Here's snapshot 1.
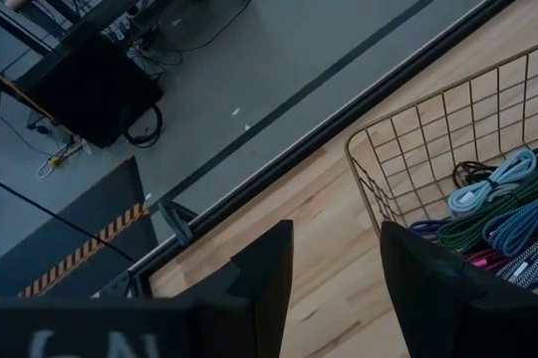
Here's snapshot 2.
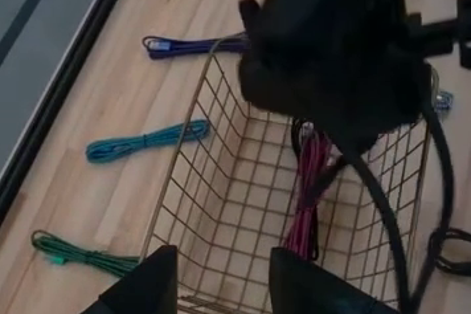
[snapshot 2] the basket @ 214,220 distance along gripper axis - 37.5 cm
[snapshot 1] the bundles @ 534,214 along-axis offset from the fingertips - 19.2 cm
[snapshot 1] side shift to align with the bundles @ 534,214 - 21.1 cm right
